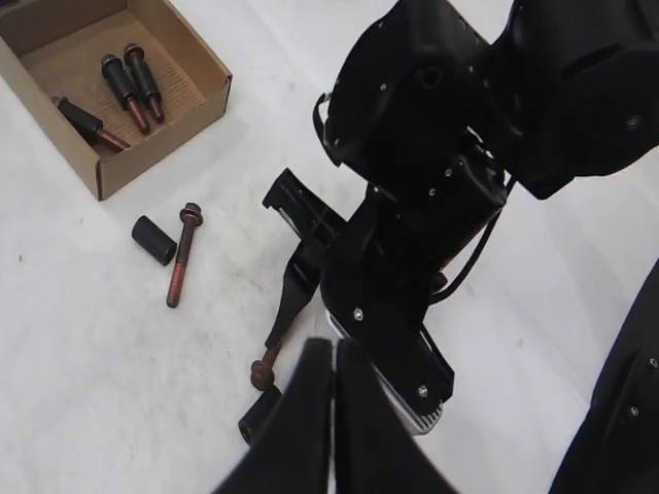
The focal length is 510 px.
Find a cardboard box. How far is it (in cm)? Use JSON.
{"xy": [54, 41], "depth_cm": 41.9}
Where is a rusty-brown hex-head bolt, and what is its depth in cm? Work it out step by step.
Location: (191, 213)
Endpoints: (177, 305), (193, 204)
Size in pixels = √((193 - 177)² + (305 - 204)²) = 102 px
Physical size ≈ 7.6 cm
Distance from the camera = focal length × physical size / size in pixels = 510 × 7.6 / 102 = 38.0 cm
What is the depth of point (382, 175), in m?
0.236
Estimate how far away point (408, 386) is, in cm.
22.8
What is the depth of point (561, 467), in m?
0.381
